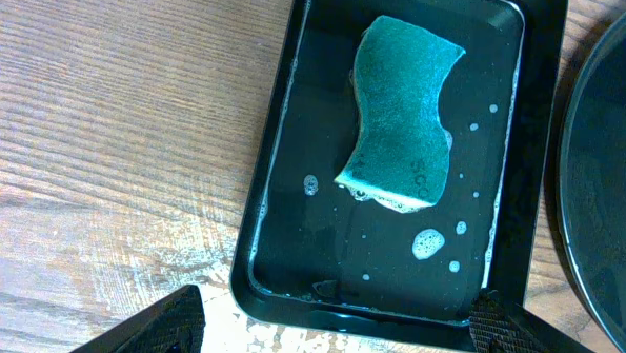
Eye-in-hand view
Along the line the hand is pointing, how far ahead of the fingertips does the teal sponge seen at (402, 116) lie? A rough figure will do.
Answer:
roughly 0.15 metres
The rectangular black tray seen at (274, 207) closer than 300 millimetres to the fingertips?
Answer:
yes
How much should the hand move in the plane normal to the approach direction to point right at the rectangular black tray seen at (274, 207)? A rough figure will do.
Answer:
left 0.04 metres / down 0.04 metres
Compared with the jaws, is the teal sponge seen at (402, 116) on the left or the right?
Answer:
right
